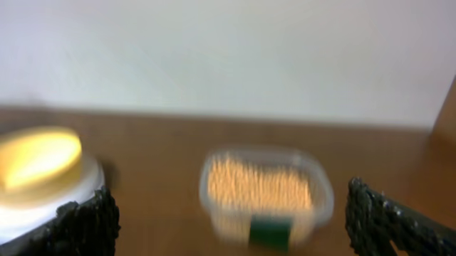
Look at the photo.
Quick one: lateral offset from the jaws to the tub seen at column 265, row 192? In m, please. right: 0.050 m
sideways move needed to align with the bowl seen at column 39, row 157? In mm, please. left: 273 mm
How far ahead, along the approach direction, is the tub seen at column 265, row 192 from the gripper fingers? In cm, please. 16.7 cm
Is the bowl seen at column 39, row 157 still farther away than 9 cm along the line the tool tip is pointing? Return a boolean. true
